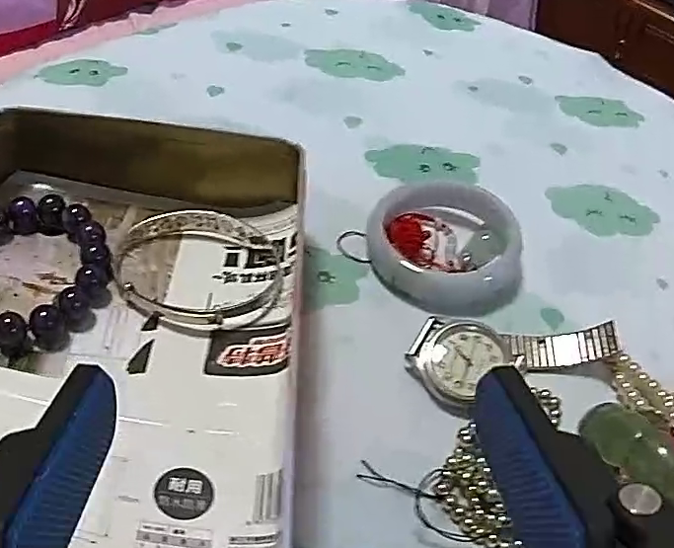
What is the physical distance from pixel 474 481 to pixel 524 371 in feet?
0.188

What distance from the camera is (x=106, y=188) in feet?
0.917

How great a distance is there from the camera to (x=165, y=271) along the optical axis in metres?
0.252

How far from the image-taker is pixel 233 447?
19.5cm

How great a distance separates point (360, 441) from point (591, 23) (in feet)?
4.835

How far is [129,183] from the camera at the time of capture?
0.278 m

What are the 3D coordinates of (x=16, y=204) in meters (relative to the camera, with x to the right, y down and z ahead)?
(-0.144, -0.029, 0.245)

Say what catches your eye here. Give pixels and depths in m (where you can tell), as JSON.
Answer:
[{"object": "wristwatch", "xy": [460, 354], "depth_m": 0.229}, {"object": "round table", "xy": [633, 147], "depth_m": 0.377}, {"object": "green bracelet", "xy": [662, 458]}, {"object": "dark purple bead bracelet", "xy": [26, 266]}, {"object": "pale jade bangle", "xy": [445, 241]}, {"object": "silver bangle", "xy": [203, 266]}]

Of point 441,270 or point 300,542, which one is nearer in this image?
point 300,542

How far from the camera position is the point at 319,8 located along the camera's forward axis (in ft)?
1.553

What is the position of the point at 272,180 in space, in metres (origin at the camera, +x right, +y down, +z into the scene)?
(-0.029, -0.043, 0.276)

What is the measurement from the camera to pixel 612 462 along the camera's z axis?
18.6cm

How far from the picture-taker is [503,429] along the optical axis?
10.5 centimetres

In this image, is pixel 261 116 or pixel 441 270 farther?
pixel 261 116

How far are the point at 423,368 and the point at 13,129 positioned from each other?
21.4 cm

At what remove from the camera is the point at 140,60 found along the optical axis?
1.261 ft

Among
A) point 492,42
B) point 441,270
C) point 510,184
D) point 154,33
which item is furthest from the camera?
point 492,42

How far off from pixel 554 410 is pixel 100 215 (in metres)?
0.217
